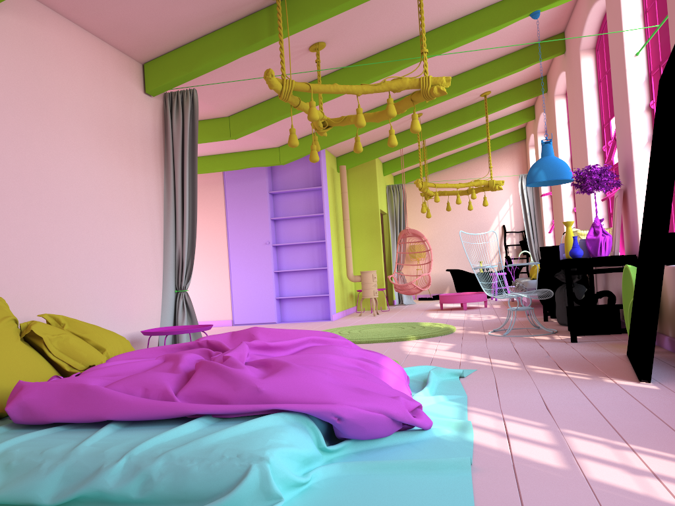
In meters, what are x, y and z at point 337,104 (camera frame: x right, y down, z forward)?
(0.00, -2.24, 8.42)

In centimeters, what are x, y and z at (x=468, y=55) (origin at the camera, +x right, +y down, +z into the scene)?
(184, -287, 822)

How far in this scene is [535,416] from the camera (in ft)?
10.2

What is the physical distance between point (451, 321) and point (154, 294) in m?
4.71

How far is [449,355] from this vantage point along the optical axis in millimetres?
5402

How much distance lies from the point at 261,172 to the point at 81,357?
289 inches

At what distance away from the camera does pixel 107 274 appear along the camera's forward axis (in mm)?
4792

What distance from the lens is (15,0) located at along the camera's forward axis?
4.00 meters

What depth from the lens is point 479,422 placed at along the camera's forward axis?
306 cm

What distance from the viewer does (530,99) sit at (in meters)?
11.9

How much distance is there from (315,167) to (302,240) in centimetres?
134

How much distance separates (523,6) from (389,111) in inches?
111

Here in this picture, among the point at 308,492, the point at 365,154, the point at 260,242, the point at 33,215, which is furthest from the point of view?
the point at 365,154

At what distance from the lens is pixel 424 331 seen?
7.02 m

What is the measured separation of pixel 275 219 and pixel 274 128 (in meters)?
2.30

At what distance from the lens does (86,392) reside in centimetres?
258

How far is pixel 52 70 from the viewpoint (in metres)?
4.32

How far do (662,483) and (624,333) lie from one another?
3.81 m

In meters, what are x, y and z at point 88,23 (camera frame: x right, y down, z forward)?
(-1.99, -1.89, 4.66)

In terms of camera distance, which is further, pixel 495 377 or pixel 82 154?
pixel 82 154

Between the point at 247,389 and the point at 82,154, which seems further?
the point at 82,154

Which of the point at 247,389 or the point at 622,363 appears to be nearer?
the point at 247,389

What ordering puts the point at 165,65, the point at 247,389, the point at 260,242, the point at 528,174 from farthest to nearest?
1. the point at 260,242
2. the point at 528,174
3. the point at 165,65
4. the point at 247,389
